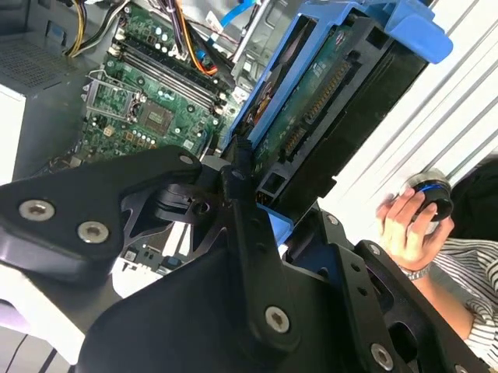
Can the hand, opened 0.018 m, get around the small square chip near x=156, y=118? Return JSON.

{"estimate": false}

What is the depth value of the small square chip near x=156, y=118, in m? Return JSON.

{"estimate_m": 0.439}

